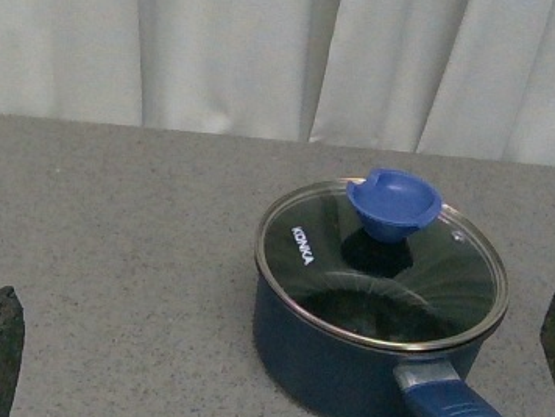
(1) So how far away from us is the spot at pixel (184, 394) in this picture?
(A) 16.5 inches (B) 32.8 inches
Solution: (A) 16.5 inches
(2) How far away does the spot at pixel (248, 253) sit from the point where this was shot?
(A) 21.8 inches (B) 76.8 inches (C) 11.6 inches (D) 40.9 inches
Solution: (A) 21.8 inches
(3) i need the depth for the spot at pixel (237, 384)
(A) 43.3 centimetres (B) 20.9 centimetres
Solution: (A) 43.3 centimetres
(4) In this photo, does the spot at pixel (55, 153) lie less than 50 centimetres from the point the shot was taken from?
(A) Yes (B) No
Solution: (B) No
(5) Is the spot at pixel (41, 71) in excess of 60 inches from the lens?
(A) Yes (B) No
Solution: (B) No
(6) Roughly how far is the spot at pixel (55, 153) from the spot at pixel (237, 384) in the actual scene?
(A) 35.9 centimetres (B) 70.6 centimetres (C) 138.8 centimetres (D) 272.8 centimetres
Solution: (A) 35.9 centimetres
